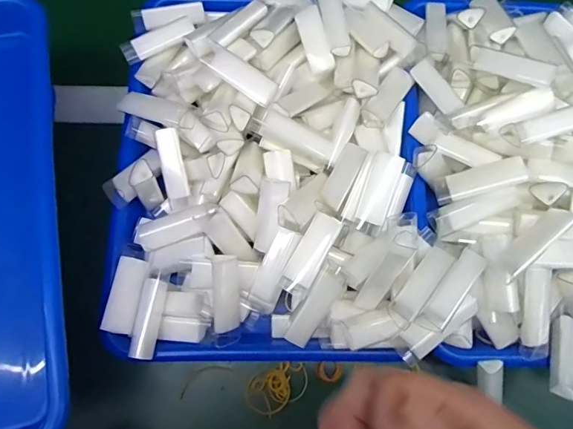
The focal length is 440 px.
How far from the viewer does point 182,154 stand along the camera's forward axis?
0.349 metres

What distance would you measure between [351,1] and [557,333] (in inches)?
12.33

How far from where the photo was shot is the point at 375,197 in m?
0.357

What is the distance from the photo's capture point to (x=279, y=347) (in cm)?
32.8

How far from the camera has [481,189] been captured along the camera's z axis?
329 mm

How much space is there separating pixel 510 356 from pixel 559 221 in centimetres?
10.2

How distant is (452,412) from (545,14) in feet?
1.255

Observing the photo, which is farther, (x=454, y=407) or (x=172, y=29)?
(x=172, y=29)

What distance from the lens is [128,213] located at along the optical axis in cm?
34.9

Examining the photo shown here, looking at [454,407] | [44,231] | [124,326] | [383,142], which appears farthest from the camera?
[383,142]

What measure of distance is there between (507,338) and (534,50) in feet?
0.797

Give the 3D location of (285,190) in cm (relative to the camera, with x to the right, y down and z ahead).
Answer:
(-0.1, -1.8, 32.4)

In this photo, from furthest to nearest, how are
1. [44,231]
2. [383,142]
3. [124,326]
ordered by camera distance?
[383,142], [124,326], [44,231]

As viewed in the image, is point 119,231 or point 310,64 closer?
point 119,231

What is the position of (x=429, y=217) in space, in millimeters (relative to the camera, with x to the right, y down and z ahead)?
(112, 3, 342)

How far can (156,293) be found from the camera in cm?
31.8

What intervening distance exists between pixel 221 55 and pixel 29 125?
0.490 feet

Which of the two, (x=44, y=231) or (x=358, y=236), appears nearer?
(x=44, y=231)

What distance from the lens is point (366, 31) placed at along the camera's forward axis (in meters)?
0.369

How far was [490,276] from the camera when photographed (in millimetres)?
309

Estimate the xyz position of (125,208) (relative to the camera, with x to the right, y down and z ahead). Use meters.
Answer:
(-0.127, -0.004, 0.347)

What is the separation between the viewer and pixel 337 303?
31.9cm

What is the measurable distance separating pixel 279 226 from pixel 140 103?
15.3 centimetres
